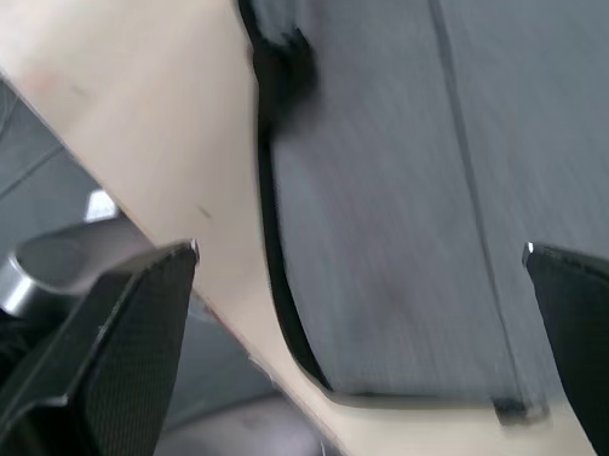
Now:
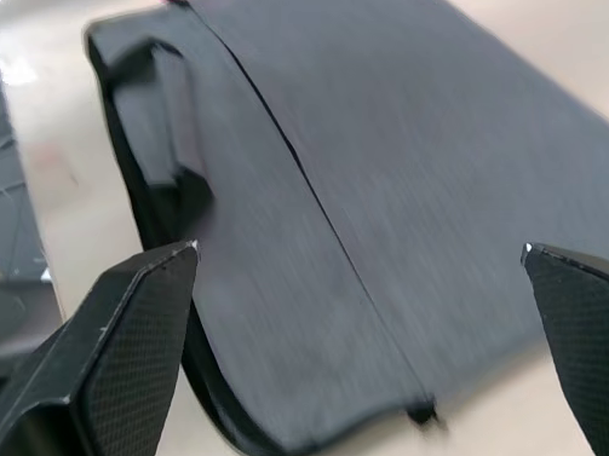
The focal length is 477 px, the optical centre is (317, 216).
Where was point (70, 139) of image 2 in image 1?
[60, 58]
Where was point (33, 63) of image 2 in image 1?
out of view
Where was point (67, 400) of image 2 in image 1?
on the gripper
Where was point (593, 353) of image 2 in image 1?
on the gripper
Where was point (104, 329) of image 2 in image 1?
on the gripper
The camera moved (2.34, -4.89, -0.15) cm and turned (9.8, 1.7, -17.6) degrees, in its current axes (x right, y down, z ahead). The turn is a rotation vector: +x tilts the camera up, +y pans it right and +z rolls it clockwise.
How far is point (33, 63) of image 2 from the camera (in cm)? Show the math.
Same point in image 1: out of view, so can't triangulate
Depth by eye ≈ 41.9 cm
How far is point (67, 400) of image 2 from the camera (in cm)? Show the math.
Same point in image 1: it moves with the camera, so can't triangulate
Depth by eye ≈ 5.5 cm
